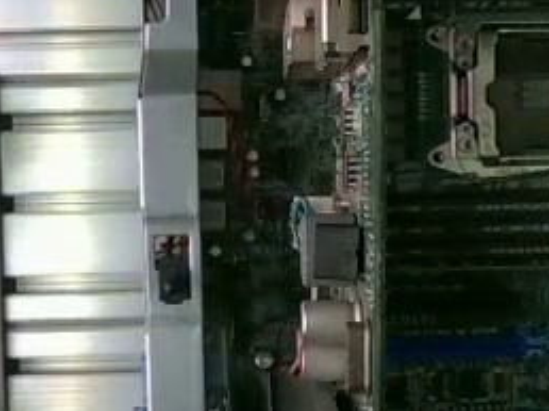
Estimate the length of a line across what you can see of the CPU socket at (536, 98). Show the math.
True span: about 7.4 cm
Endpoints: (535, 13), (538, 172)
Span in the image = sqrt((538 - 535)^2 + (172 - 13)^2) = 159 px
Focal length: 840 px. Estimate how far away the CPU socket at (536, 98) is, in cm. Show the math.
Distance = focal length * true span / span in the image = 840 * 7.4 / 159 = 39.1 cm
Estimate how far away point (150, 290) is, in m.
0.240
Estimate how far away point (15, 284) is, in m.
0.408
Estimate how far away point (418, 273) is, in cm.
38.8
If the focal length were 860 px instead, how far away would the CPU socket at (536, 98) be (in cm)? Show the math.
Distance = focal length * true span / span in the image = 860 * 7.4 / 159 = 40.0 cm
